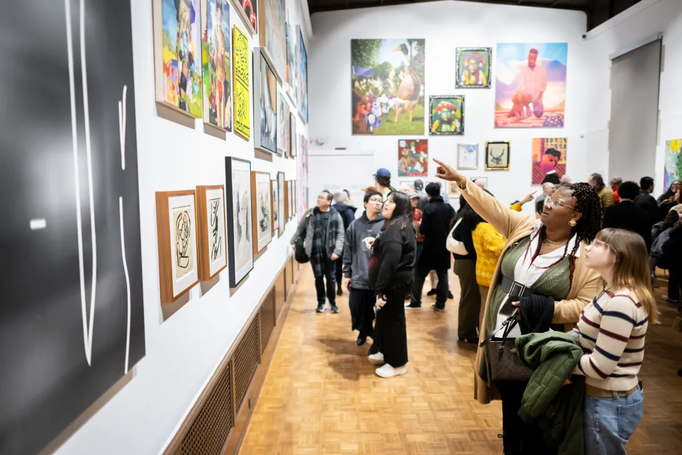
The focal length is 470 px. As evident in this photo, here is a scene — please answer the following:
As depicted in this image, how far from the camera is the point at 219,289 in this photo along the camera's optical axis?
3209 millimetres

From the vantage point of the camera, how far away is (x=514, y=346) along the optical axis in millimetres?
2670

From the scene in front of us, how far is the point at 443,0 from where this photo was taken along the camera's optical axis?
43.9 ft

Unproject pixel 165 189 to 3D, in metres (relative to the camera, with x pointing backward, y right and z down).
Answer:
(-2.22, -0.82, -0.18)

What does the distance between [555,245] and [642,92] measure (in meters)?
11.2

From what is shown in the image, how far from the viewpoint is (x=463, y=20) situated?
1347 centimetres

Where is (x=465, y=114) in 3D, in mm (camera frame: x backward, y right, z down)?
(-13648, 3588, -3272)

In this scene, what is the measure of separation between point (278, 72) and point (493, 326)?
457 centimetres

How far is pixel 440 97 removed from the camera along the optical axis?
1357 cm

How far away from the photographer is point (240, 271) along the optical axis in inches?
146

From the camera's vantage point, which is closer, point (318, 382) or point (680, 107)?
point (318, 382)

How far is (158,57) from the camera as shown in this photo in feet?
6.77

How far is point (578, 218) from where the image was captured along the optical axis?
8.93 feet

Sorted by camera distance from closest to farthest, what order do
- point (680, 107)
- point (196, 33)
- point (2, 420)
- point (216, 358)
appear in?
1. point (2, 420)
2. point (196, 33)
3. point (216, 358)
4. point (680, 107)

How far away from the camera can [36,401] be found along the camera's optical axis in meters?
1.16

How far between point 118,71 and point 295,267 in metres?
7.80

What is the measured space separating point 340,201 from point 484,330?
5.71m

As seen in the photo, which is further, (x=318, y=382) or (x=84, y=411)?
(x=318, y=382)

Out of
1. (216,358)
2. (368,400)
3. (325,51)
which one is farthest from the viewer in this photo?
(325,51)

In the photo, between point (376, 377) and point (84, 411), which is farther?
point (376, 377)

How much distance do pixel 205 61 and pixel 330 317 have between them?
16.4 ft

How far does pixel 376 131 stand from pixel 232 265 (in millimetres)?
10716

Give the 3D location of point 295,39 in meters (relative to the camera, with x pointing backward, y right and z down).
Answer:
(-9.16, -0.89, -3.64)
